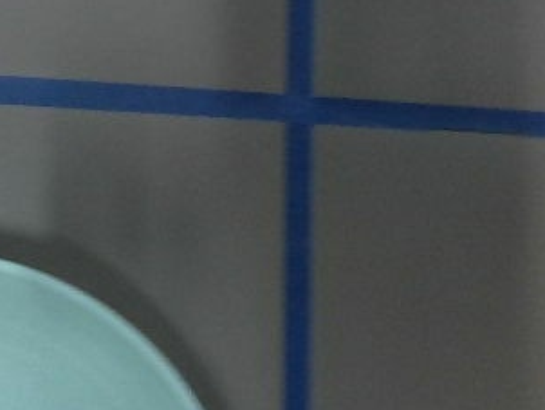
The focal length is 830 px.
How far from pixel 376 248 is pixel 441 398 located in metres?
0.058

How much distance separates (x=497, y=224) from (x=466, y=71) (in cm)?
5.7

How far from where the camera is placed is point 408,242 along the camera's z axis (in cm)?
30.6

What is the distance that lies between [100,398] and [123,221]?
0.191 ft

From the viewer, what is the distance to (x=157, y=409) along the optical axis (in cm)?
26.7

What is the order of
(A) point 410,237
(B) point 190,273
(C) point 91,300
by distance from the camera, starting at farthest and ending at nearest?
(A) point 410,237
(B) point 190,273
(C) point 91,300

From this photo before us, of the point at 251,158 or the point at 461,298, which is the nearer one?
the point at 251,158

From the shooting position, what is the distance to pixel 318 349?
0.299 meters

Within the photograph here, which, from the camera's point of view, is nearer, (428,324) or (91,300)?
(91,300)

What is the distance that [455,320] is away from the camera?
1.022 feet

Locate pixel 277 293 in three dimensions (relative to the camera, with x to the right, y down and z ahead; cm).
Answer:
(0.1, 3.1, 29.4)

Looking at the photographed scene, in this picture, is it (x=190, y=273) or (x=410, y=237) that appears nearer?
(x=190, y=273)

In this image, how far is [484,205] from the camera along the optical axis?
31.3cm

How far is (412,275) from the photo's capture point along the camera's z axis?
0.307m

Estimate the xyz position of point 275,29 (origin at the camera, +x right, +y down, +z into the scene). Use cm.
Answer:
(0.1, -6.1, 29.2)

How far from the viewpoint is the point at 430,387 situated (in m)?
0.310

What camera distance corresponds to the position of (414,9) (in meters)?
0.304

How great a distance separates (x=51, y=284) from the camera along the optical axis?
9.81 inches

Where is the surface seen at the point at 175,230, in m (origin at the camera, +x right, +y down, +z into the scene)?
(-0.033, 0.009, 0.285)

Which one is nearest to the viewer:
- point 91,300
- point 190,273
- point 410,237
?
point 91,300

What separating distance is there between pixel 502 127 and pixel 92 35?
151mm

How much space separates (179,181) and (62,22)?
0.067m

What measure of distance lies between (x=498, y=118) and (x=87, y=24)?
0.498ft
